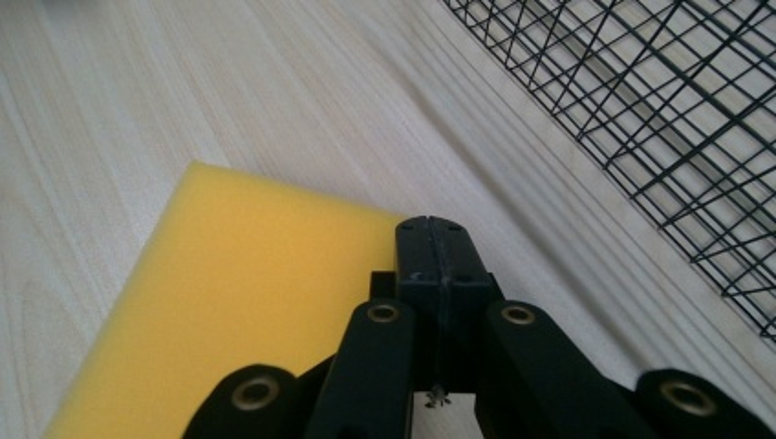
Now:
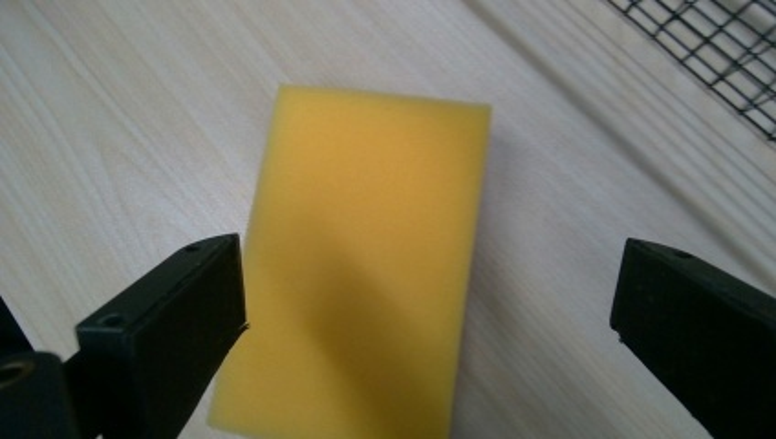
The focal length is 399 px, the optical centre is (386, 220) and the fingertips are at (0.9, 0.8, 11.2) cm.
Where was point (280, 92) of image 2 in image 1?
[189, 167]
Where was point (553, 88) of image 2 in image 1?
[497, 204]
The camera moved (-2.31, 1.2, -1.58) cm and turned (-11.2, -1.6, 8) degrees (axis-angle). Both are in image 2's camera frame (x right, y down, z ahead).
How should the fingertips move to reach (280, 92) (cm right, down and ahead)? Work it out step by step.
Match in image 1: (189, 167)
Lens distortion: small
With the camera's turn undone = (189, 167) rotated by (11.2, 1.6, -8) degrees = (184, 115)
Disparity in x = 184 - 280 = -96 px
Pixels from centre = 184 - 386 = -202 px
Depth = (focal length × move right - pixels from centre × move ahead) / disparity = (399 × (-2.31) - (-202) × (-1.58)) / (-96) = (-921.69 - 319.16) / (-96) = -1240.85 / (-96) = 12.9 cm
Right of the camera = (x - centre x) × depth / focal length = (280 - 386) × 12.9 / 399 = -3.4 cm
Down from the camera = (y - centre y) × depth / focal length = (92 - 220) × 12.9 / 399 = -4.1 cm
Offset = (right, down, depth) - fingertips = (-3.4, -4.1, 12.9) - (0.9, 0.8, 11.2) = (-4.3, -4.9, 1.7) cm
Is that point where the fingertips would close? no
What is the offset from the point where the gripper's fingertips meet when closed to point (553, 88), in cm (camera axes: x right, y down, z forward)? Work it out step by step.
Match in image 1: (497, 204)
Lens distortion: small
With the camera's turn undone = (497, 204) rotated by (11.2, 1.6, -8) degrees = (504, 107)
Disparity in x = 504 - 553 = -49 px
Pixels from centre = 504 - 386 = 118 px
Depth = (focal length × move right - pixels from centre × move ahead) / disparity = (399 × (-2.31) - 118 × (-1.58)) / (-49) = (-921.69 - (-186.44)) / (-49) = -735.25 / (-49) = 15.0 cm
Right of the camera = (x - centre x) × depth / focal length = (553 - 386) × 15.0 / 399 = 6.3 cm
Down from the camera = (y - centre y) × depth / focal length = (88 - 220) × 15.0 / 399 = -5.0 cm
Offset = (right, down, depth) - fingertips = (6.3, -5.0, 15.0) - (0.9, 0.8, 11.2) = (5.4, -5.8, 3.8) cm
Is that point where the fingertips would close? no
